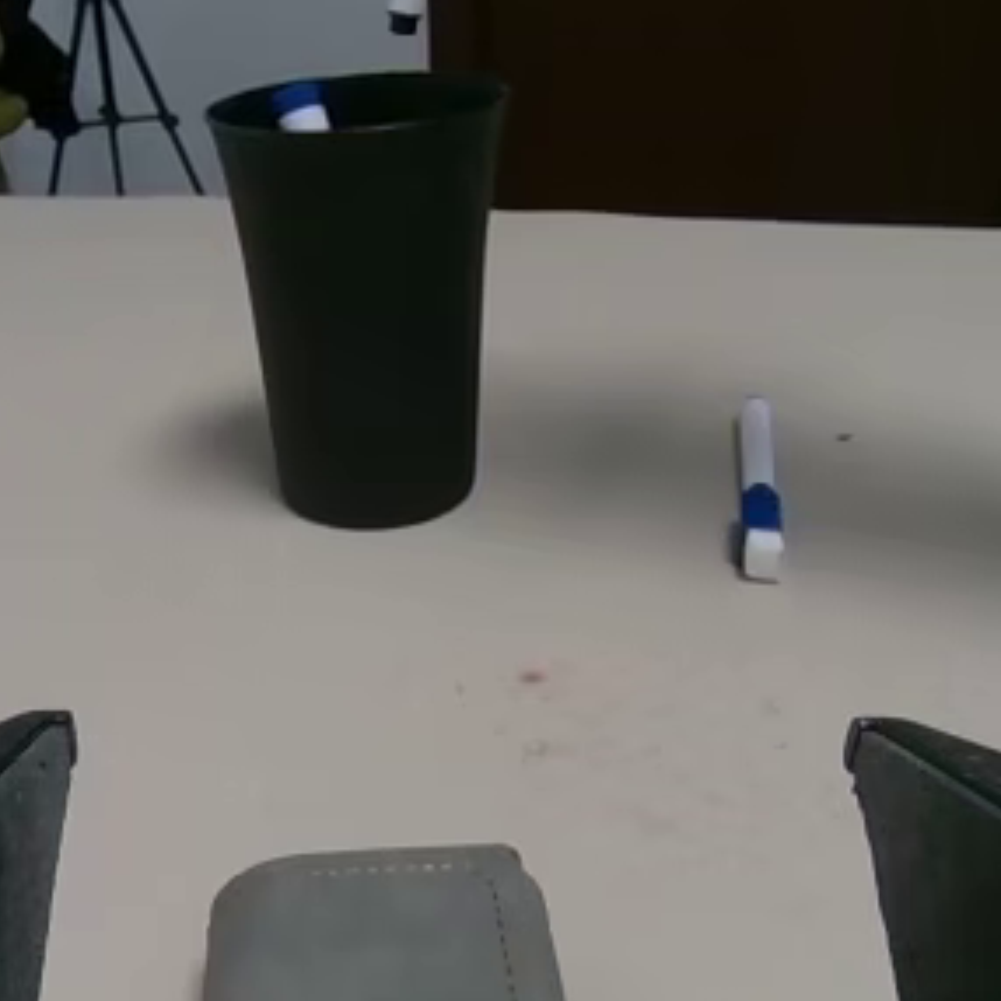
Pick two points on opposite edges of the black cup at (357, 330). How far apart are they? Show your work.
True span ≈ 13.4 cm
Endpoints: (357, 78), (357, 526)
Span in the image = 526 - 78 = 448 px
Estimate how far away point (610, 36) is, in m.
2.051
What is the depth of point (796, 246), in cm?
61.7
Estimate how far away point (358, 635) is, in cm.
35.8
